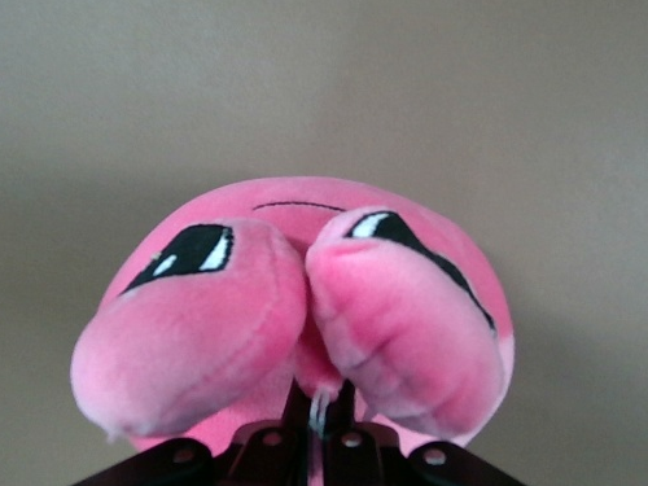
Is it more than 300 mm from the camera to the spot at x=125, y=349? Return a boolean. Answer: False
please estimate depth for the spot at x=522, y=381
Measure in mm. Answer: 287 mm
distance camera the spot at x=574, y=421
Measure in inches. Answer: 11.3 in
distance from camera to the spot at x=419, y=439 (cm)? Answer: 13.2 cm
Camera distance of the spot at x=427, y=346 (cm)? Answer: 12.2 cm
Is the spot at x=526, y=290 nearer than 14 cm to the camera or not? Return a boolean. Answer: False
